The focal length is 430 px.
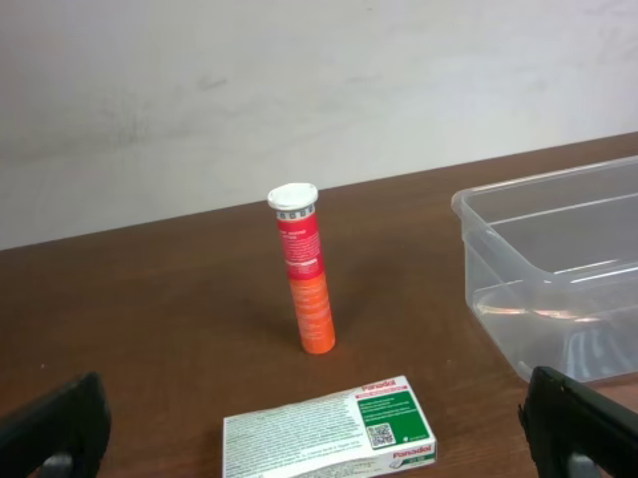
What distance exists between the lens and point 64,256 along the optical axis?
57.1cm

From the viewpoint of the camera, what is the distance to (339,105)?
0.592 m

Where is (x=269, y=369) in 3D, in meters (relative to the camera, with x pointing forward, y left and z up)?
(0.342, 0.039, -0.104)

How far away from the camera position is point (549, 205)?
1.159 ft

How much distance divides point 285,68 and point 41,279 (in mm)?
403

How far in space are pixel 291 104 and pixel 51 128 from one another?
1.032 feet

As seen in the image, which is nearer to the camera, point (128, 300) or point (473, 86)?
point (128, 300)

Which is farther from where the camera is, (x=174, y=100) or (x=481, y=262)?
(x=174, y=100)

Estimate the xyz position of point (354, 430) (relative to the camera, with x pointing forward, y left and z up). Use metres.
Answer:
(0.250, -0.021, -0.112)

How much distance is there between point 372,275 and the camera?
1.425ft

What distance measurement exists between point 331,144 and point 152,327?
1.140ft

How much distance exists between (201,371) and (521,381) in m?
0.243

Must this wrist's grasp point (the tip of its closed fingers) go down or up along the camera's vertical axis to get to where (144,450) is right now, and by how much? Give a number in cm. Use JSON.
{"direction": "down", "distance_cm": 11.1}

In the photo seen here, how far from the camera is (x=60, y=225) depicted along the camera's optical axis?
2.021 ft

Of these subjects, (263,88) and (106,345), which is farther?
(263,88)

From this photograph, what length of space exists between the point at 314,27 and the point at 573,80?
0.383m

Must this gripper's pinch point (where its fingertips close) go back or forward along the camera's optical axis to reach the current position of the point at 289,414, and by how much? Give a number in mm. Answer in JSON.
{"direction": "forward", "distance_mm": 171}

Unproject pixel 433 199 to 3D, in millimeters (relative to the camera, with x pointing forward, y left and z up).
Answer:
(561, -149, 51)

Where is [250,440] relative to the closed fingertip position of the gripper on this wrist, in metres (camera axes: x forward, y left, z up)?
(0.159, 0.040, -0.085)

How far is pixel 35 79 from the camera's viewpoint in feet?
1.740

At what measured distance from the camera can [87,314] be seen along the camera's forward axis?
1.463ft

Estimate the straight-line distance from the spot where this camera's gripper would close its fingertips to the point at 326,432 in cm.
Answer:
17.5

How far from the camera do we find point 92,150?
57.7 centimetres

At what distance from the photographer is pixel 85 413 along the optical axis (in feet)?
0.285

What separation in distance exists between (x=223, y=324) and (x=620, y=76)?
0.656m

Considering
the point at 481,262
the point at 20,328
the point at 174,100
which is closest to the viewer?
the point at 481,262

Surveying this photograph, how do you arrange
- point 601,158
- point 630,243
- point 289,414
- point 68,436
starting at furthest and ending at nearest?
point 601,158 → point 630,243 → point 289,414 → point 68,436
